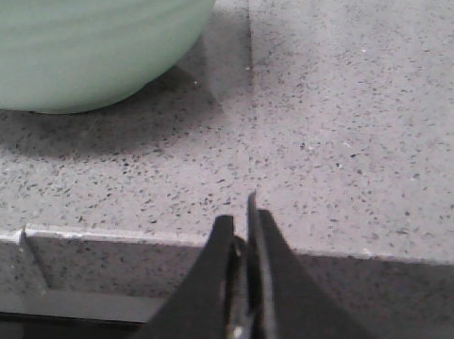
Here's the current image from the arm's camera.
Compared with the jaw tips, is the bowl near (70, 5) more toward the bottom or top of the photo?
top
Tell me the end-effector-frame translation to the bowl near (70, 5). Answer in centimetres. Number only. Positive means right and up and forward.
[-6.6, 5.0, 8.3]
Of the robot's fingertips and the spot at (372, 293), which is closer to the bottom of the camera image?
the spot at (372, 293)
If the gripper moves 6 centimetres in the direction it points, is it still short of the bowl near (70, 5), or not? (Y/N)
Y
